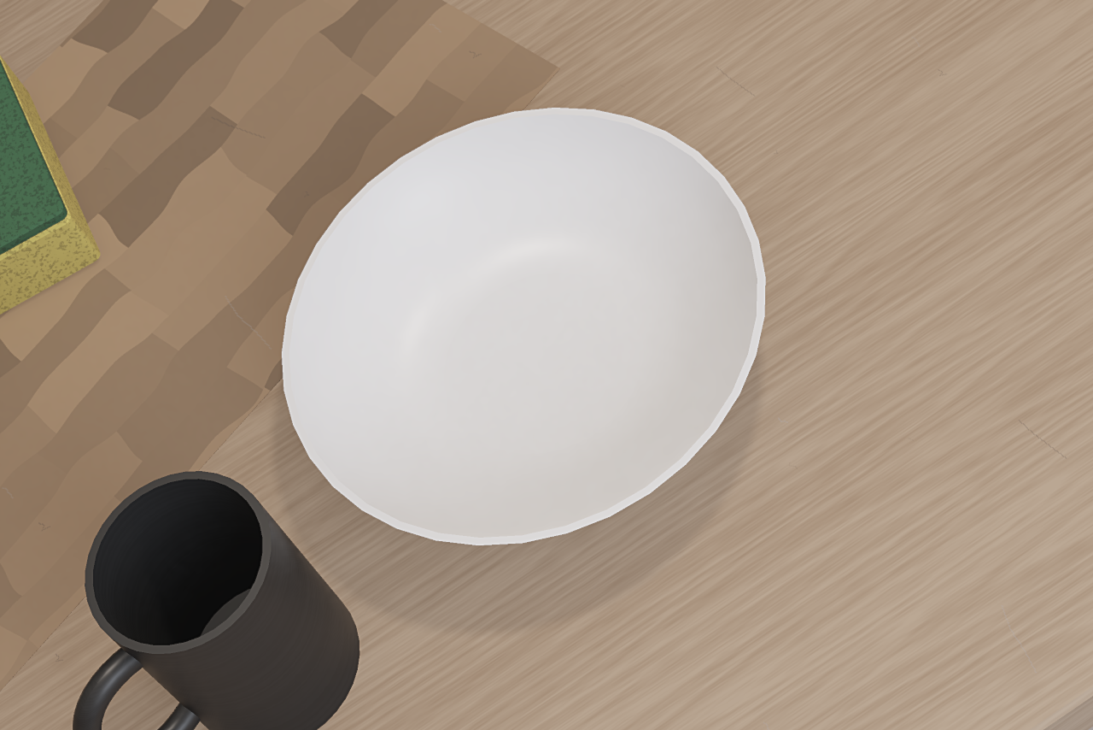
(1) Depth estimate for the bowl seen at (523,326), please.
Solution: Its depth is about 93 cm.
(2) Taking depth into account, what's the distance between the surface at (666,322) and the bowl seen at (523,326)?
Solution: About 6 cm, straight-line.
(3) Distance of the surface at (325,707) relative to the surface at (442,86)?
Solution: Straight line: 28 cm.
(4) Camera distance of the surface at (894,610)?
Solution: Its depth is about 84 cm.
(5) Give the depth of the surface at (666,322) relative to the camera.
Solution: 92 cm from the camera.
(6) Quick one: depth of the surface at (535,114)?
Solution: The camera is 94 cm from the surface at (535,114).
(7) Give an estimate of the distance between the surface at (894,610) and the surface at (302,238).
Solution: 30 cm
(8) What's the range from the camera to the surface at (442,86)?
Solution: Maybe 100 cm.
